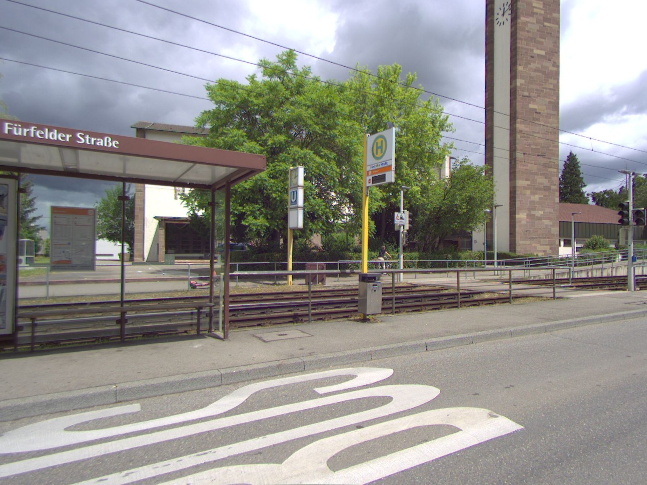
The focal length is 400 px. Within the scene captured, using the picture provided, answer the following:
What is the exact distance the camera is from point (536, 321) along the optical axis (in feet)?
23.9

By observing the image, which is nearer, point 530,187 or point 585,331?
point 585,331

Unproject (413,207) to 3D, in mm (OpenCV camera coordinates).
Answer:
(6127, -2290, 27184)

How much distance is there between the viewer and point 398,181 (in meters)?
23.6

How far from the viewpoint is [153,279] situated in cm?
1588

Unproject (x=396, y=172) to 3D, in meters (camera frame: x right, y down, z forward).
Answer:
(4.33, -4.00, 23.85)

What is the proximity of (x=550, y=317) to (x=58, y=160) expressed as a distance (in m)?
8.53

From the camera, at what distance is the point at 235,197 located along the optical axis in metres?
16.6

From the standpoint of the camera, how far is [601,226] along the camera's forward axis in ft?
148

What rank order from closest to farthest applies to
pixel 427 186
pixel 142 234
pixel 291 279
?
1. pixel 291 279
2. pixel 427 186
3. pixel 142 234

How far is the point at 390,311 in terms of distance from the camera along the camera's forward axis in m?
8.19

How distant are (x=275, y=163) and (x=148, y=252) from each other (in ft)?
106

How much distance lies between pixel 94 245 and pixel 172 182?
4.54ft

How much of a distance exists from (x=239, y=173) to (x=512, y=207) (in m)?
36.6

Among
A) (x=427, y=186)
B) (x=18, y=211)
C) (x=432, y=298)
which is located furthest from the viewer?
(x=427, y=186)

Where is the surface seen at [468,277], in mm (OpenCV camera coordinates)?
(6937, 1600, 19149)

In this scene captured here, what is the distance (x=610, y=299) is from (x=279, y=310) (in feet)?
28.0

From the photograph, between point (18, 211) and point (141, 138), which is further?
point (18, 211)

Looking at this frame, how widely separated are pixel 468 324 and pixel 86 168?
20.9 feet

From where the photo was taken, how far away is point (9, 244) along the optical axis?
16.0 feet

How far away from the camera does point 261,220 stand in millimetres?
16531

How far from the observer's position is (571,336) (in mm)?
6739

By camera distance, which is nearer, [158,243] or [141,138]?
[141,138]
